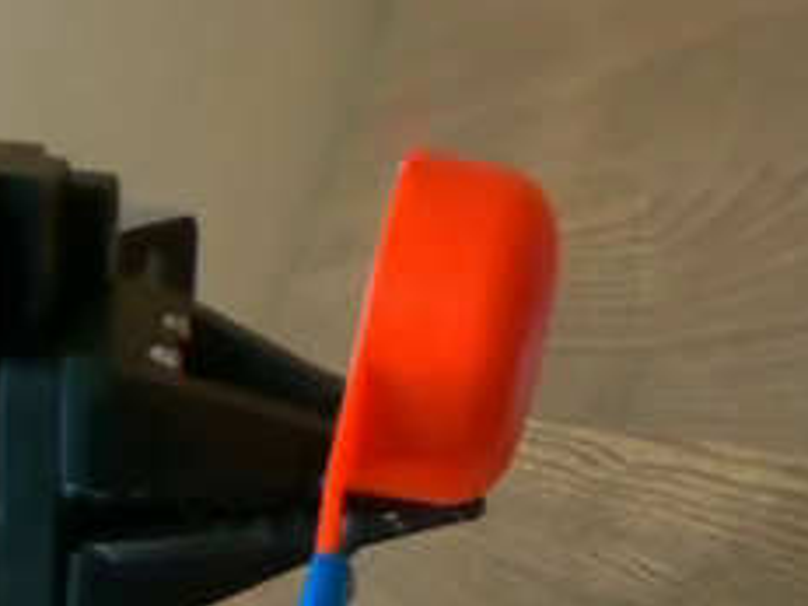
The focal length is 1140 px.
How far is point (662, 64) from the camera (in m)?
0.595
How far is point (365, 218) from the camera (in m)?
0.863
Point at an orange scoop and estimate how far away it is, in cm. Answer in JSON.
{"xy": [456, 306], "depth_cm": 16.7}
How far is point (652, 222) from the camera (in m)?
0.554
